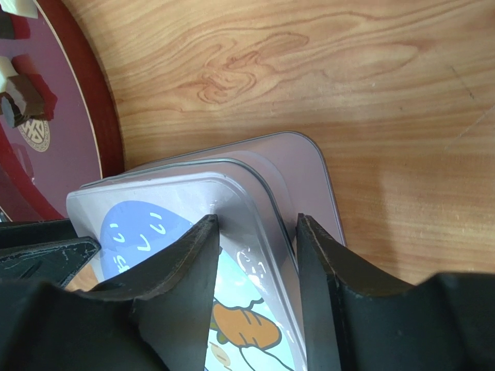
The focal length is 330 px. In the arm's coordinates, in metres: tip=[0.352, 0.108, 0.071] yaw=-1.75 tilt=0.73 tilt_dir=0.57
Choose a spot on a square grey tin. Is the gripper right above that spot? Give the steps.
Square grey tin: at (310, 178)
Where the gripper would land: (255, 222)
Error right in the image ≈ 0.011 m
Error up in the image ≈ 0.012 m
Image right, in the arm's axes = (cos(yaw), sin(yaw)) = (cos(-1.75), sin(-1.75)) = (-0.178, -0.984)
Image up, in the arm's axes = (-sin(yaw), cos(yaw)) = (0.984, -0.178)
Move = error right · image right + error up · image up = 0.011 · (-0.178, -0.984) + 0.012 · (0.984, -0.178) = (0.010, -0.013) m
Target = tip + move = (0.352, 0.108) + (0.010, -0.013) = (0.362, 0.095) m
Distance to move = √(0.010² + (-0.013)²) = 0.016 m
Lined up (within 0.02 m)? 0.016 < 0.02, so yes
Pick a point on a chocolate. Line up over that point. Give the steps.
Chocolate: at (0, 69)
Where the gripper would land: (255, 222)
Error right in the image ≈ -0.294 m
Error up in the image ≈ 0.063 m
Image right, in the arm's axes = (cos(yaw), sin(yaw)) = (cos(-1.75), sin(-1.75)) = (-0.178, -0.984)
Image up, in the arm's axes = (-sin(yaw), cos(yaw)) = (0.984, -0.178)
Move = error right · image right + error up · image up = -0.294 · (-0.178, -0.984) + 0.063 · (0.984, -0.178) = (0.114, 0.278) m
Target = tip + move = (0.352, 0.108) + (0.114, 0.278) = (0.466, 0.386) m
Distance to move = √(0.114² + 0.278²) = 0.300 m
Lined up before moving (within 0.02 m)? 0.300 ≥ 0.02, so no
